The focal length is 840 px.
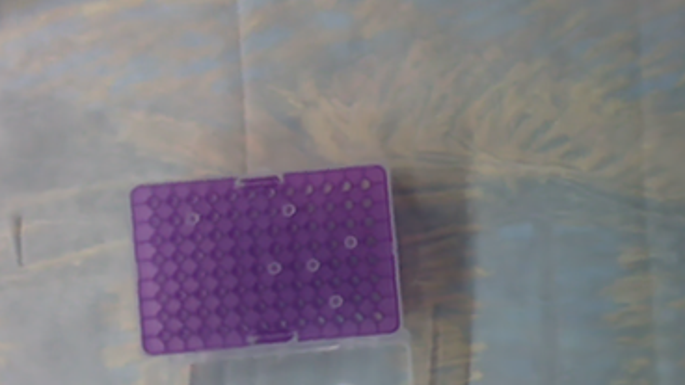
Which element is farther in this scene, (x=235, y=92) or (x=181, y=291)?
(x=235, y=92)

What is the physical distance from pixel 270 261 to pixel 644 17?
0.23 m

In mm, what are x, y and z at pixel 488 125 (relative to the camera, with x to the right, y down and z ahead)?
(76, -35, 431)

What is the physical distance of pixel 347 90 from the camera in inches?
17.33

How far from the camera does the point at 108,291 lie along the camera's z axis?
1.475ft

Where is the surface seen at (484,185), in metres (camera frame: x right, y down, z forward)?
(0.073, -0.004, 0.430)

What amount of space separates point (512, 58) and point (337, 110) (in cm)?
9.5

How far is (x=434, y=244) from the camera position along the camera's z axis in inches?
16.98

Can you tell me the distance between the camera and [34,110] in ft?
1.50

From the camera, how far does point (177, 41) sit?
0.45 meters

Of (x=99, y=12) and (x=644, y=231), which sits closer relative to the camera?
(x=644, y=231)

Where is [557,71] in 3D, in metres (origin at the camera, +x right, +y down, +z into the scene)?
(0.111, -0.063, 0.427)

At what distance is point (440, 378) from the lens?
0.43 meters

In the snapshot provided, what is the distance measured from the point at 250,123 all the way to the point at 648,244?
21.5 cm

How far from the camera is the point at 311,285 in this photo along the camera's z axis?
0.39m

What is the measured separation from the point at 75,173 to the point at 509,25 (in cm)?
23.7

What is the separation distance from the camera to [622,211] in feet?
1.38

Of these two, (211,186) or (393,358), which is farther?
(393,358)

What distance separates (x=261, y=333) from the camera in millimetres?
395

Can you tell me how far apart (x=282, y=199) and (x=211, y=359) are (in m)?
0.10

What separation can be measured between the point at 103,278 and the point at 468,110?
0.679 feet
